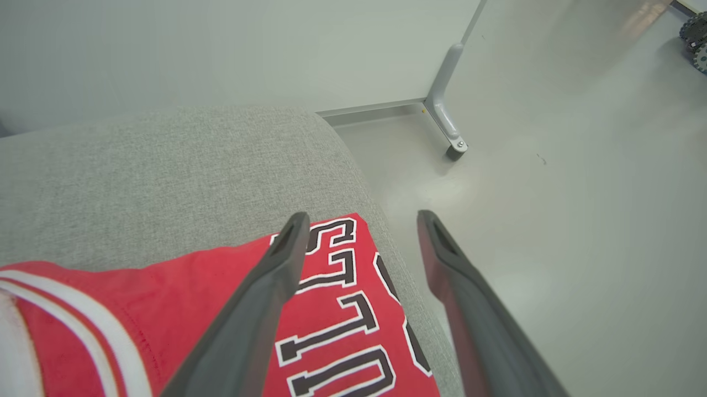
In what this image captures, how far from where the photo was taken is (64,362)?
0.120 metres

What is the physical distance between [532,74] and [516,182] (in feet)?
2.121

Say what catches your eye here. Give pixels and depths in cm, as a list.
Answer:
- white wall panel (221, 49): 48.9 cm
- pale smooth floor (580, 220): 71.8 cm

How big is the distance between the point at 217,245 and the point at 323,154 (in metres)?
0.130

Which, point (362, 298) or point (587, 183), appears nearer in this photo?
point (362, 298)

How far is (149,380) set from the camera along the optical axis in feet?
0.405

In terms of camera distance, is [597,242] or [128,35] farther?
[597,242]

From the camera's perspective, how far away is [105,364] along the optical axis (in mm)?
120

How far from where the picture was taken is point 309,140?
27.8cm

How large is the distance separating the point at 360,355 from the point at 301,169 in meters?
0.159

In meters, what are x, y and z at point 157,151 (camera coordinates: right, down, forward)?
(-0.164, -0.040, 0.226)

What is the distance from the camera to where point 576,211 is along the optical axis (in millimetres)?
742

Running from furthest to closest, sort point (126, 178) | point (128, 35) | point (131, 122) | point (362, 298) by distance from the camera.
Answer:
point (128, 35) → point (131, 122) → point (126, 178) → point (362, 298)

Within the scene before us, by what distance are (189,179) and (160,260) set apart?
0.069 meters

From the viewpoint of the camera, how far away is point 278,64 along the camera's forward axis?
0.557 m

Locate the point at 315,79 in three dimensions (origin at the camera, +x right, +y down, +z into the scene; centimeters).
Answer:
(-8.6, -27.4, 62.6)

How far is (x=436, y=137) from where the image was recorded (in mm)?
850

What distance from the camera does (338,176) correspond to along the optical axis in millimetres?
259
